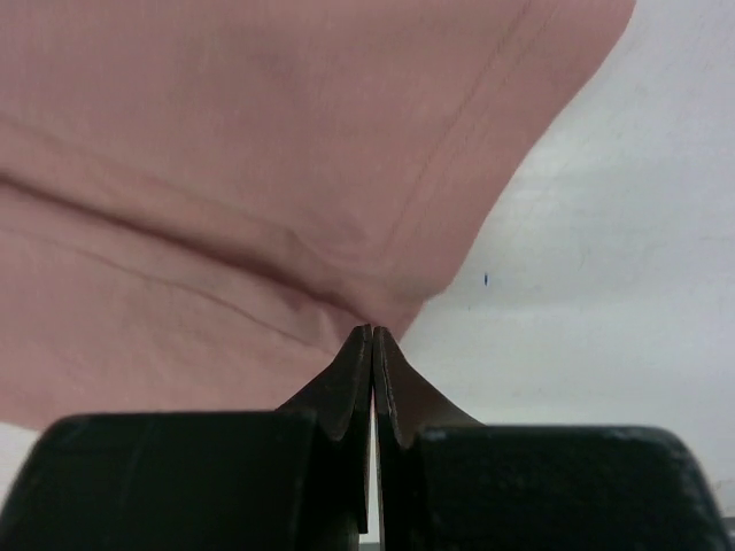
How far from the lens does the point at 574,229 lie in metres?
0.16

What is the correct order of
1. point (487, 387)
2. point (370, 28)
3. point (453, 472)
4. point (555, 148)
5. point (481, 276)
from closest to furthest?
point (453, 472), point (370, 28), point (555, 148), point (481, 276), point (487, 387)

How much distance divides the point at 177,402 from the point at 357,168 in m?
0.12

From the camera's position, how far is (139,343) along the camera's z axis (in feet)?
0.56

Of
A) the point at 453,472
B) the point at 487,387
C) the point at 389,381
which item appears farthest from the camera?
the point at 487,387

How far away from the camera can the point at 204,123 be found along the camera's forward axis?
13.5cm

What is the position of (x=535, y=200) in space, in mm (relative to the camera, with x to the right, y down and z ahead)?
(55, -29, 156)

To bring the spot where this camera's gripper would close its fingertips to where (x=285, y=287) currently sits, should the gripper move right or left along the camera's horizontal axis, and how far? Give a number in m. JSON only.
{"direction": "left", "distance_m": 0.031}

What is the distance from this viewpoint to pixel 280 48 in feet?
0.41

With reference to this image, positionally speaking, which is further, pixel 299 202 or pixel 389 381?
pixel 299 202

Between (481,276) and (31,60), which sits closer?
(31,60)

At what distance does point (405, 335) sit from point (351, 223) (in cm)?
6.0

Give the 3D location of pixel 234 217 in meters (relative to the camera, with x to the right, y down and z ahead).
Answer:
(-0.046, -0.021, 0.148)

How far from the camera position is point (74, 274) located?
15.9 cm

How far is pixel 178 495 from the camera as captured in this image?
3.0 centimetres

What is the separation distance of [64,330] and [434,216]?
14.4 cm

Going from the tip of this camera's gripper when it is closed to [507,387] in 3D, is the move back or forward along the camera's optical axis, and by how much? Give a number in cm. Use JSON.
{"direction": "forward", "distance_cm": 4.8}

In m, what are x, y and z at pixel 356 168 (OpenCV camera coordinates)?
(-0.006, -0.034, 0.136)

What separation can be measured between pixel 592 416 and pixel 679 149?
0.399 ft

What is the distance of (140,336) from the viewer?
0.17 metres

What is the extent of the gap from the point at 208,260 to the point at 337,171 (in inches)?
2.24

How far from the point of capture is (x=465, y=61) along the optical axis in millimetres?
126

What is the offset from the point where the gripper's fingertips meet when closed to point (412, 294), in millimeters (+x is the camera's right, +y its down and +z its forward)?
(14, -14, 9)

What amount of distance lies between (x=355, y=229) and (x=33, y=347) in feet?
0.45

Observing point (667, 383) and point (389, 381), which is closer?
point (389, 381)

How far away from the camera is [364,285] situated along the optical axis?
15.4cm

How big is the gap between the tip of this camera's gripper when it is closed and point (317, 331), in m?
0.02
